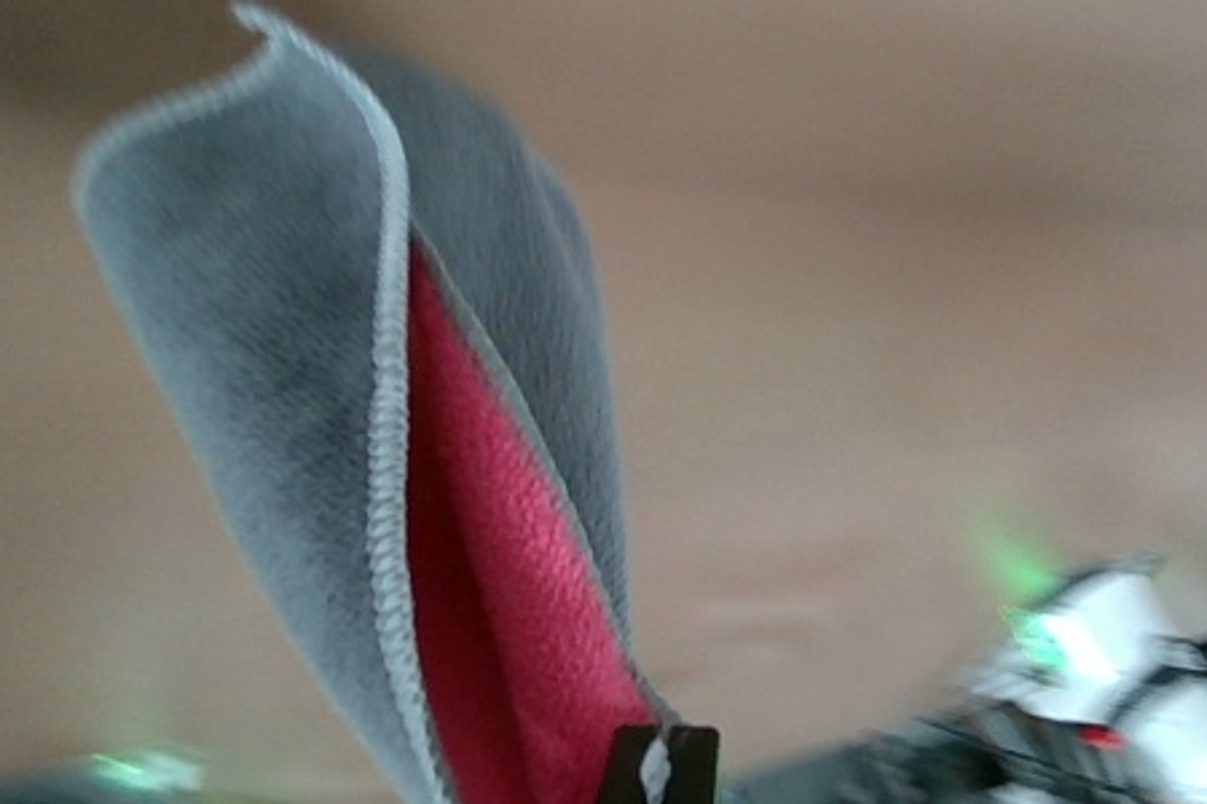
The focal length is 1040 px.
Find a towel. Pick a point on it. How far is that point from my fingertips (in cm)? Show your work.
Where the fingertips would meet: pixel (664, 784), depth ≈ 16.4 cm
Towel: pixel (350, 272), depth ≈ 23.3 cm
Ahead = object depth − fingertip depth = 23.3 − 16.4 = 6.9 cm
Right of the fingertips ≈ -7.5 cm
Down from the fingertips ≈ -8.9 cm
Total distance = √(ahead² + right² + down²) = √(6.9² + (-7.5)² + (-8.9)²) = 13.5 cm
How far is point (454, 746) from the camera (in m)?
0.186
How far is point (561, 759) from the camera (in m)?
0.169
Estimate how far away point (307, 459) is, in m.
0.218
